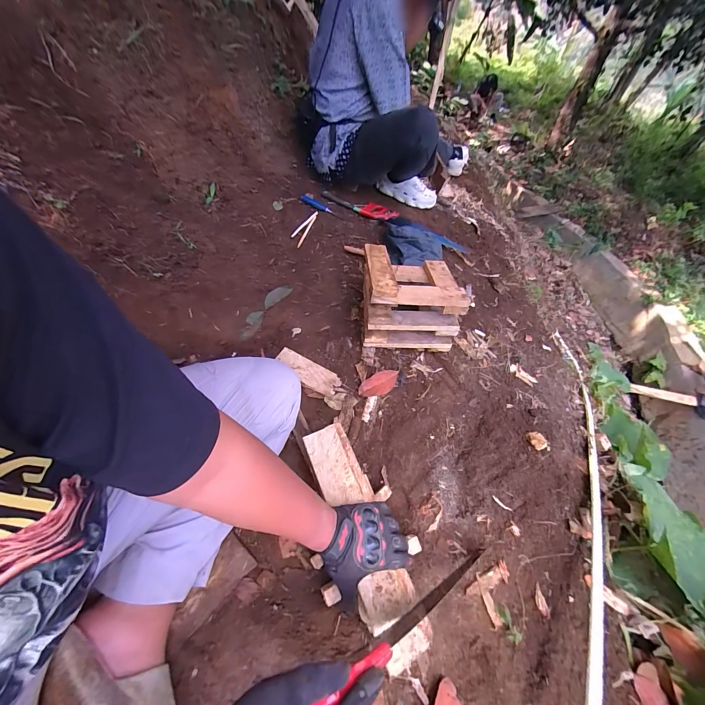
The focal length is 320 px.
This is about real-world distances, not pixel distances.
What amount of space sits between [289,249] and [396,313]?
458 millimetres

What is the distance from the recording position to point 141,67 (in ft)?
2.784

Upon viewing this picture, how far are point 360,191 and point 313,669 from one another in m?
1.440

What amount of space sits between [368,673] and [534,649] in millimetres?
415

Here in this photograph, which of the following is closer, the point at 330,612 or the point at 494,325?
the point at 330,612

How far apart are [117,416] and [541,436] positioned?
34.62 inches

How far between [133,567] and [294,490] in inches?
11.67

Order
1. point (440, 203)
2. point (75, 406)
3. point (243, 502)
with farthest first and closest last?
point (440, 203), point (243, 502), point (75, 406)

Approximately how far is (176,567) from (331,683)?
29.2 centimetres

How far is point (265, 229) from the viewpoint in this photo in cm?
108.1

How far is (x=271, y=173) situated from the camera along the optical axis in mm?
1252

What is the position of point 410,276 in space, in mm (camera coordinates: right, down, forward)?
(165, -217, 899)

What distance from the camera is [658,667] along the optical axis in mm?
589

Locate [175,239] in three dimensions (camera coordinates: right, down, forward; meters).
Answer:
(-0.467, -0.299, 0.832)

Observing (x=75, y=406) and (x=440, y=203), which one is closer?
(x=75, y=406)

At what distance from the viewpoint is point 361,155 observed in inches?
44.28

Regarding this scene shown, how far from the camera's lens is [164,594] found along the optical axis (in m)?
0.462

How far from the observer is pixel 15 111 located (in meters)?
0.653

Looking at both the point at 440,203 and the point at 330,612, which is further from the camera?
the point at 440,203

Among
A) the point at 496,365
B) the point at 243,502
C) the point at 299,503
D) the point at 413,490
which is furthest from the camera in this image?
the point at 496,365

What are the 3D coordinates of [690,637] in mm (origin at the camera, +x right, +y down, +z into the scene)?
(635, 535, 592)

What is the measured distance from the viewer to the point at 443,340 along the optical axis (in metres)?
0.849

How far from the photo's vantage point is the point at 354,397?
0.769 metres
